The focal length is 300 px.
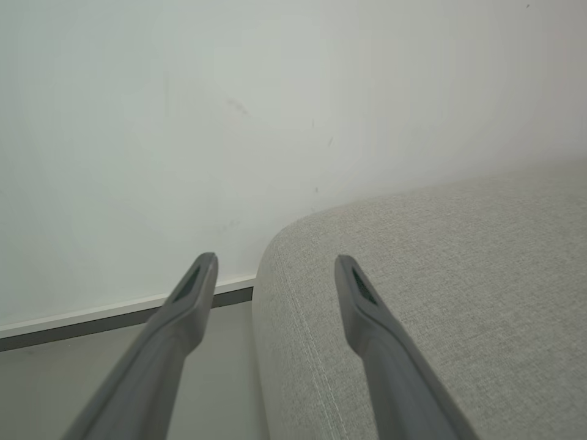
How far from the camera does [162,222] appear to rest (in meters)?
0.56

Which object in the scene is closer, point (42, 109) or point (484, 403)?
point (484, 403)

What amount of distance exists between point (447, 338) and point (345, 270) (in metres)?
0.13

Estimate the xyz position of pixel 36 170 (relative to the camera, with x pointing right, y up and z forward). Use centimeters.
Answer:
(-42.3, 8.3, 46.8)

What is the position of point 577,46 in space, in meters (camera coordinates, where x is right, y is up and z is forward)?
(0.544, 0.333, 0.586)

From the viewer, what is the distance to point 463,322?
0.625 feet

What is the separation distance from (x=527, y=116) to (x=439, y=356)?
0.67 m

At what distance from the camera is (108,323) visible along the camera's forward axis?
629 mm

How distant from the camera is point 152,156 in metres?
0.51

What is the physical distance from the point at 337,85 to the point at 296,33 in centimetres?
10.4

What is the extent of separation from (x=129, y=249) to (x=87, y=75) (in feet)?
1.00

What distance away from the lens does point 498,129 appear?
63.9 cm

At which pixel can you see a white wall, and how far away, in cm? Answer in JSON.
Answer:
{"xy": [133, 122], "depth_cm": 47.6}

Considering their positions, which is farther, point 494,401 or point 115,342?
point 115,342

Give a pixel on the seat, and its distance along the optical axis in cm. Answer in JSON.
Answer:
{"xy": [470, 294], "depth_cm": 20.7}

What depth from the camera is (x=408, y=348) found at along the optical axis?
7.0cm

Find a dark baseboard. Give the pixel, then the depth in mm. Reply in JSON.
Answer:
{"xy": [73, 333], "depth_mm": 618}

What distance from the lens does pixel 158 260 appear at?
1.953 ft

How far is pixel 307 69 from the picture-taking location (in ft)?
1.66
